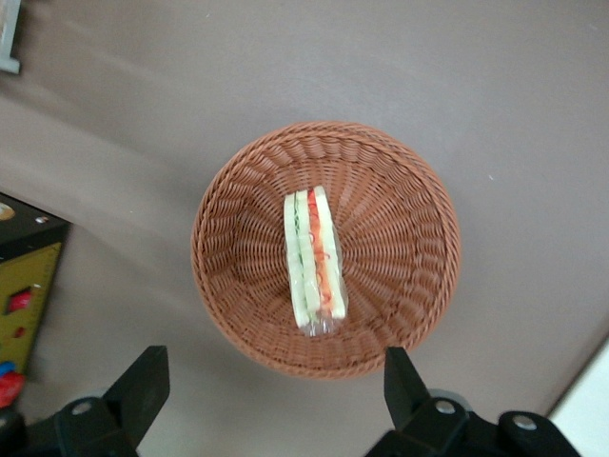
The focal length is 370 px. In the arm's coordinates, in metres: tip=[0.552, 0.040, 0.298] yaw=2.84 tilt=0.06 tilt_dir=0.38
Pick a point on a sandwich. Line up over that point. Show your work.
Sandwich: pixel (316, 260)
Spot straight below the gripper: (303, 242)
Gap right in the picture ≈ 0.013 m
Gap up in the picture ≈ -0.015 m
Picture right, in the arm's axes = (cos(yaw), sin(yaw)) = (cos(2.84), sin(2.84)) = (-0.955, 0.297)
Picture up, in the arm's axes = (-sin(yaw), cos(yaw)) = (-0.297, -0.955)
Move = gap right * picture right + gap up * picture up = 0.013 * (-0.955, 0.297) + (-0.015) * (-0.297, -0.955) = (-0.008, 0.018) m
Goal = tip + move = (0.552, 0.040) + (-0.008, 0.018) = (0.544, 0.058) m
Length of the move = sqrt((-0.008)^2 + 0.018^2) = 0.01970 m
Already lined up (within 0.02 m)? 0.01970 < 0.02, so yes
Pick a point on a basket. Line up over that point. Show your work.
Basket: pixel (419, 296)
Spot straight below the gripper: (303, 242)
Gap right in the picture ≈ 0.132 m
Gap up in the picture ≈ -0.076 m
Picture right, in the arm's axes = (cos(yaw), sin(yaw)) = (cos(2.84), sin(2.84)) = (-0.955, 0.297)
Picture up, in the arm's axes = (-sin(yaw), cos(yaw)) = (-0.297, -0.955)
Move = gap right * picture right + gap up * picture up = 0.132 * (-0.955, 0.297) + (-0.076) * (-0.297, -0.955) = (-0.103, 0.112) m
Goal = tip + move = (0.552, 0.040) + (-0.103, 0.112) = (0.449, 0.152) m
Length of the move = sqrt((-0.103)^2 + 0.112^2) = 0.152 m
Already lined up (within 0.02 m)? 0.152 >= 0.02, so no
